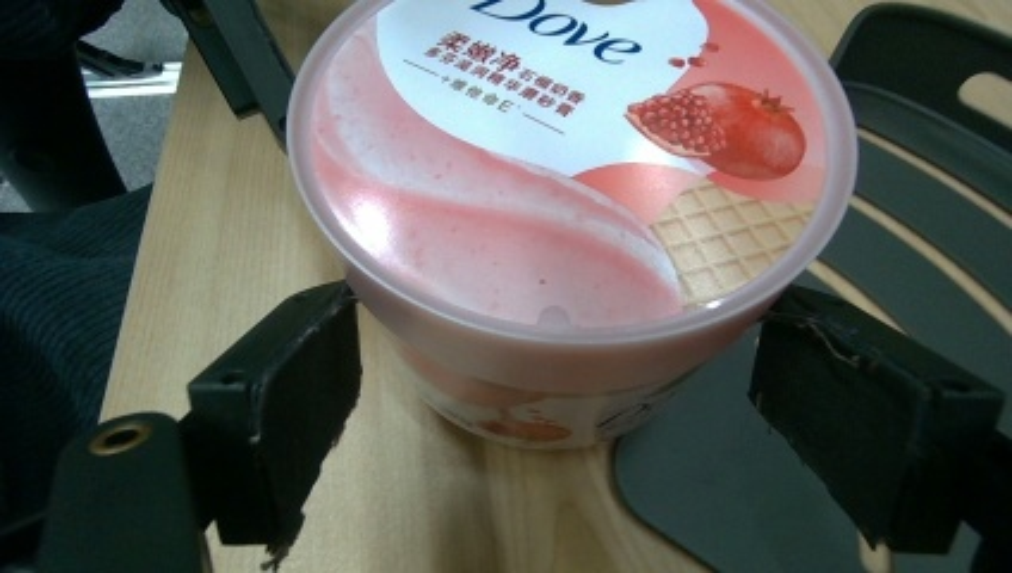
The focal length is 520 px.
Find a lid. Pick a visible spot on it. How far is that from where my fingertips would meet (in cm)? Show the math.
Where the fingertips would meet: at (546, 315), depth ≈ 11.2 cm
Lid: at (574, 161), depth ≈ 7.3 cm
Ahead = object depth - fingertip depth = 7.3 - 11.2 = -3.9 cm
Right of the fingertips ≈ 0.1 cm
Down from the fingertips ≈ -2.4 cm
Total distance = √(ahead² + right² + down²) = √((-3.9)² + 0.1² + (-2.4)²) = 4.6 cm
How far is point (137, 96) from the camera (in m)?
1.133
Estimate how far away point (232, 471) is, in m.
0.060
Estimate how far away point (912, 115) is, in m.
0.224
